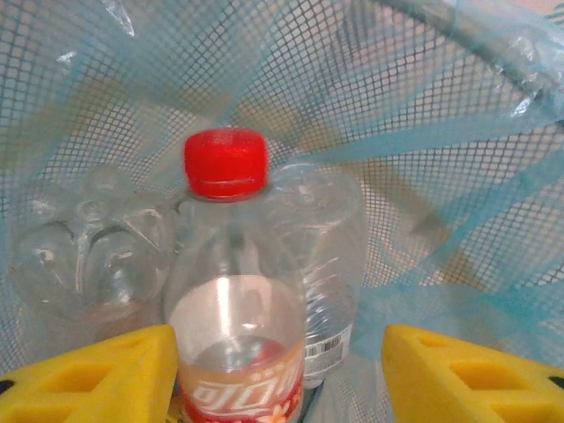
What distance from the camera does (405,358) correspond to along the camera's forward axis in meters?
0.08

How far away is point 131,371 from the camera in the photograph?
67 millimetres

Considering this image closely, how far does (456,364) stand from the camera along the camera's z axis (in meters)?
0.07

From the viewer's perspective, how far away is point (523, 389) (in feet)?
0.20

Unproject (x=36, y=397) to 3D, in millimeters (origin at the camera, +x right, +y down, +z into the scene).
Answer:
(-41, 31, 58)

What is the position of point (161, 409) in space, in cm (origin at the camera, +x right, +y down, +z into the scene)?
(-2.8, 4.7, 8.3)

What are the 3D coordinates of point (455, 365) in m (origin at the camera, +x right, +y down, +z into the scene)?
(0.036, 0.031, 0.069)

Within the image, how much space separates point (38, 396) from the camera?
5.9cm

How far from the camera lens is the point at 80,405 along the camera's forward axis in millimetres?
56

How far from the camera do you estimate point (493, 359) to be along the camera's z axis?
0.07 meters

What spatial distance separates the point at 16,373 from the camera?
66 millimetres

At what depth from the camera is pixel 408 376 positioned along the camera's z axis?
0.08 metres
